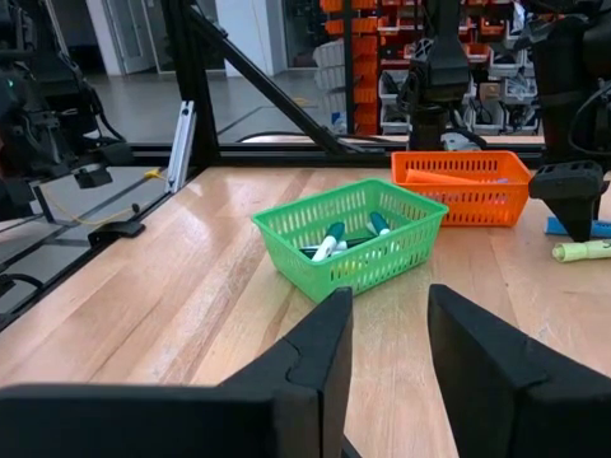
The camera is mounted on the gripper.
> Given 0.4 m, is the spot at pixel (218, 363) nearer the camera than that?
yes
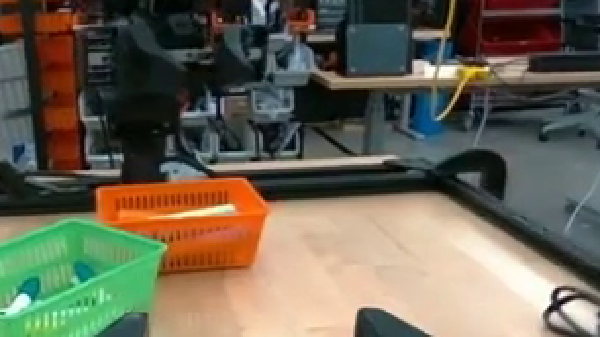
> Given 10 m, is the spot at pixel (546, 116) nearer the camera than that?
yes
